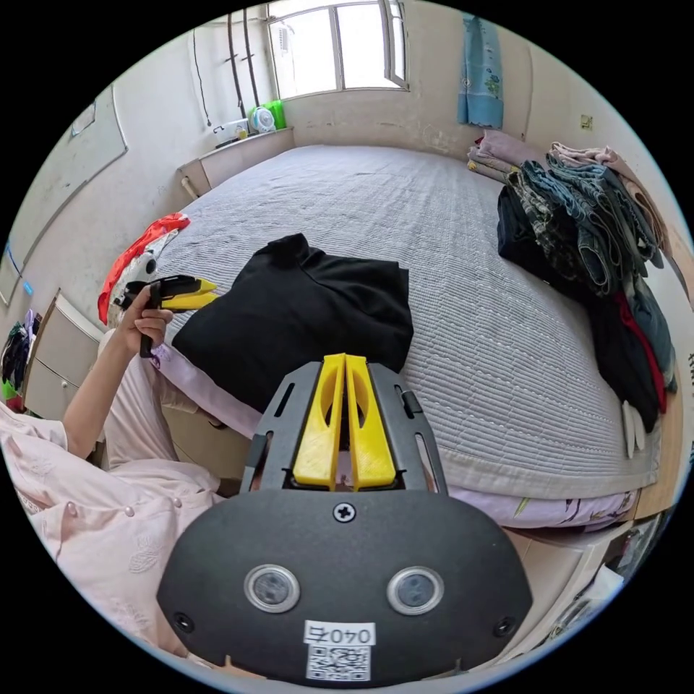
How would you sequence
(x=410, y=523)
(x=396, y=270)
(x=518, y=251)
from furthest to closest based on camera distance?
(x=518, y=251), (x=396, y=270), (x=410, y=523)

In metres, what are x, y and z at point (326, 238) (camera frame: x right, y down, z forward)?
(-0.050, -0.260, 0.417)

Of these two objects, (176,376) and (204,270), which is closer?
(176,376)

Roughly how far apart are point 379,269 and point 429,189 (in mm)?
677

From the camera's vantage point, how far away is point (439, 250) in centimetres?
38.6

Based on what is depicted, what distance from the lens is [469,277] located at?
0.340 m

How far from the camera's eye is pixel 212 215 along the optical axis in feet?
1.950

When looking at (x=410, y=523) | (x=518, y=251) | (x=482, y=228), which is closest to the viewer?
(x=410, y=523)

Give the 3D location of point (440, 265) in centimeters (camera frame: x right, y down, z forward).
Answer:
(18.4, -17.5, 35.9)

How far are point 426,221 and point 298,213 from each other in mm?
359

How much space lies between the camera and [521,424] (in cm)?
21.0

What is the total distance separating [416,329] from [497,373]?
0.137 metres

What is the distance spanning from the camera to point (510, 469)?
0.186m

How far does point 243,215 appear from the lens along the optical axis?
1.774 feet

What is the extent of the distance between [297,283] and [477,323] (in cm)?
28.1

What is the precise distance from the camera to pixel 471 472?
0.635ft

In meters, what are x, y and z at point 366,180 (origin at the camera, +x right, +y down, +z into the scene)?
(0.073, -0.690, 0.634)

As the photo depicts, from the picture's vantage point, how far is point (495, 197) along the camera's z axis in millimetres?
599

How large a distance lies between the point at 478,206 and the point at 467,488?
0.841 metres

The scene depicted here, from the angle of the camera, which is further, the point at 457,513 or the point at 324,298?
the point at 324,298

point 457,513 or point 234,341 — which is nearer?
point 457,513

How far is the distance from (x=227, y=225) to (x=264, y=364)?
1.974ft

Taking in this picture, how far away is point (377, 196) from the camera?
539 mm
